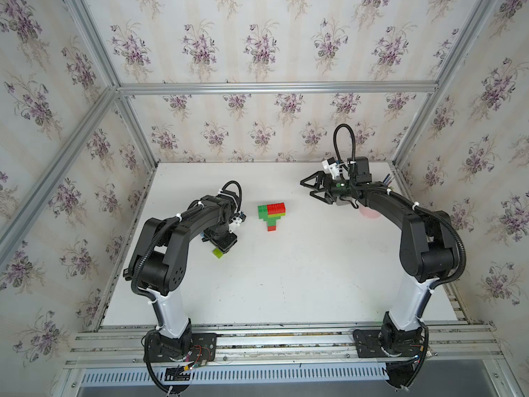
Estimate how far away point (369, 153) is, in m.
1.251
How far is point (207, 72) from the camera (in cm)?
94.5
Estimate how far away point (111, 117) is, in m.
0.961
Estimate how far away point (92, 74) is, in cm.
84.3
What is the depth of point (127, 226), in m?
1.052
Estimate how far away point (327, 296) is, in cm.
84.2
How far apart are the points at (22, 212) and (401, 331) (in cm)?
93.2
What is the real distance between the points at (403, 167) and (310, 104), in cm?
57.0
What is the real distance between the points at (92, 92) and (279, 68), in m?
0.634
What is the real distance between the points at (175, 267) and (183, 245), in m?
0.043
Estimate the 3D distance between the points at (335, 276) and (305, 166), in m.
0.531
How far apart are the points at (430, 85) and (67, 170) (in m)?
1.226
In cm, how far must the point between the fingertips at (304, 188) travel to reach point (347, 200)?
16.3
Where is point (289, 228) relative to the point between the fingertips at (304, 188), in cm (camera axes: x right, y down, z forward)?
-4.8, 15.4, 7.6
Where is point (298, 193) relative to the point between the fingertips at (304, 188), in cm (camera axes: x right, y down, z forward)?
-0.3, 2.4, 18.7
